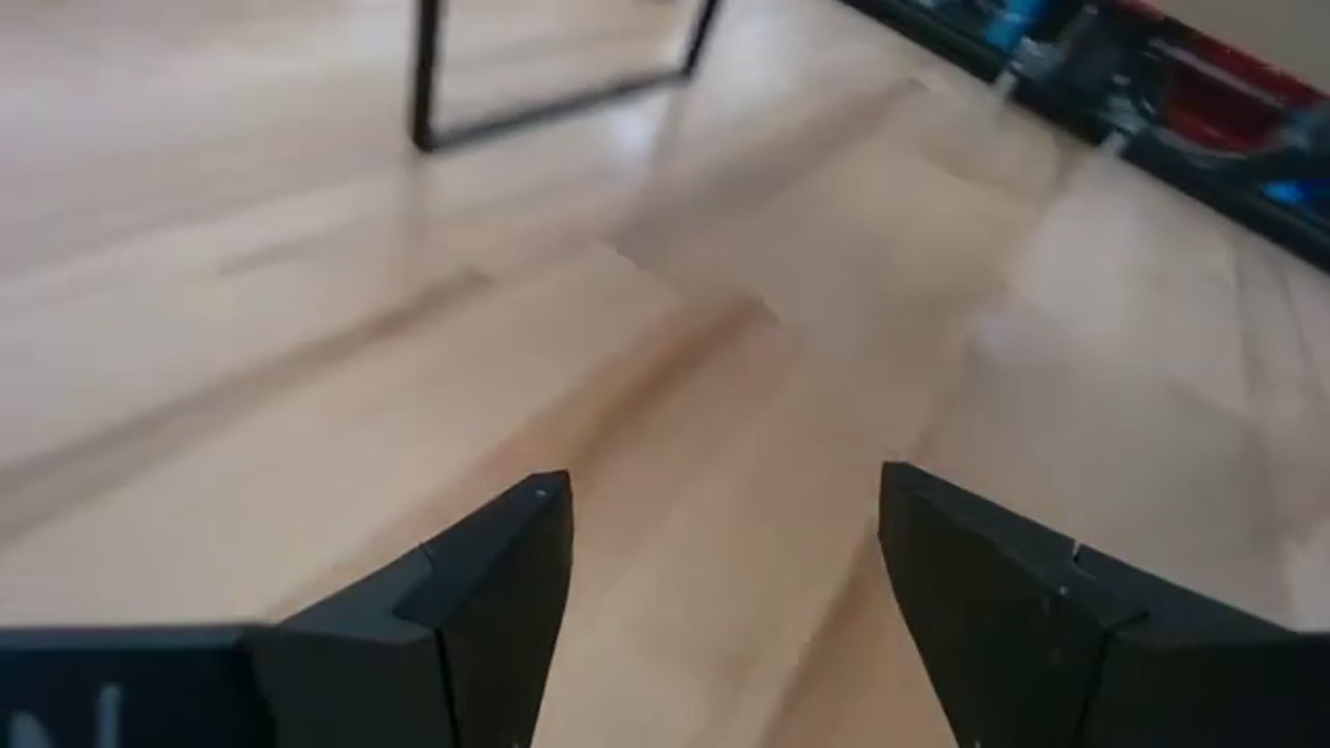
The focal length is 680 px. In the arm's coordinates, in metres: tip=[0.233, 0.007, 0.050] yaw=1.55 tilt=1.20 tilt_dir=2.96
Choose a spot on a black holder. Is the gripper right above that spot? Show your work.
Black holder: pixel (431, 142)
Going straight down, the gripper lands at: (613, 660)
Offset right in the picture ≈ -0.089 m
Offset up in the picture ≈ 0.188 m
Picture right, in the arm's axes = (cos(yaw), sin(yaw)) = (cos(1.55), sin(1.55)) = (0.021, 1.000)
Picture up, in the arm's axes = (-sin(yaw), cos(yaw)) = (-1.000, 0.021)
Move = offset right * picture right + offset up * picture up = -0.089 * (0.021, 1.000) + 0.188 * (-1.000, 0.021) = (-0.190, -0.085) m
Goal = tip + move = (0.233, 0.007) + (-0.190, -0.085) = (0.043, -0.078) m
Distance to move = sqrt((-0.190)^2 + (-0.085)^2) = 0.208 m
Lined up (within 0.02 m)? 0.208 >= 0.02, so no
